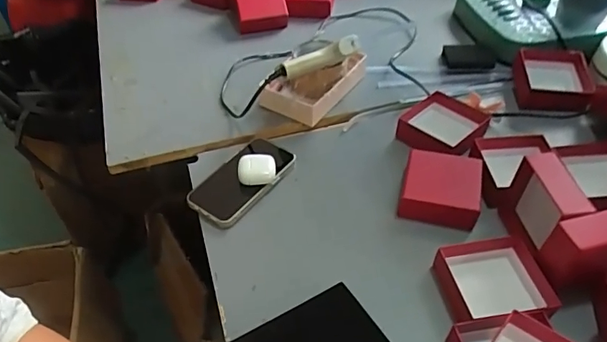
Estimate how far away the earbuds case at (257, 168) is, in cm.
60.1
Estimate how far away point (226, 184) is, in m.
0.60
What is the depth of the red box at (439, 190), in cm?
56.9
